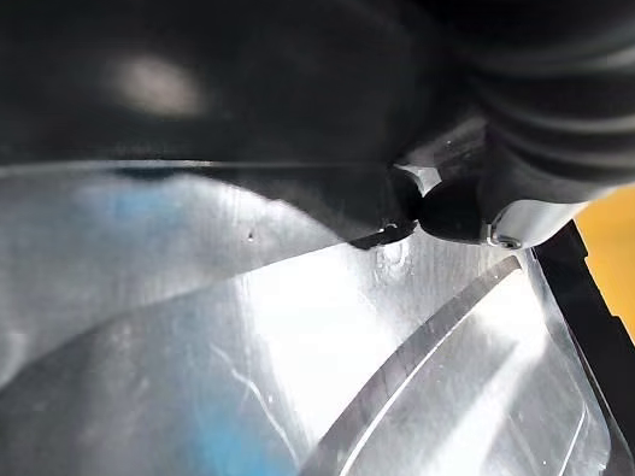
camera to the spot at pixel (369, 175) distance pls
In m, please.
0.110 m
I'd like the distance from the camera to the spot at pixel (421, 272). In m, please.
0.125 m
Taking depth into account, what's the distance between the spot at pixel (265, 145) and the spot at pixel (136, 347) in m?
0.055 m
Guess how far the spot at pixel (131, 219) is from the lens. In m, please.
0.082 m
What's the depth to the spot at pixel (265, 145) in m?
0.089 m
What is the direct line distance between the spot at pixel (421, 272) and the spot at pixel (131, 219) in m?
0.090 m
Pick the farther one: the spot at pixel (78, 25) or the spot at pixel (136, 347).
The spot at pixel (136, 347)
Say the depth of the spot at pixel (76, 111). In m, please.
0.065 m
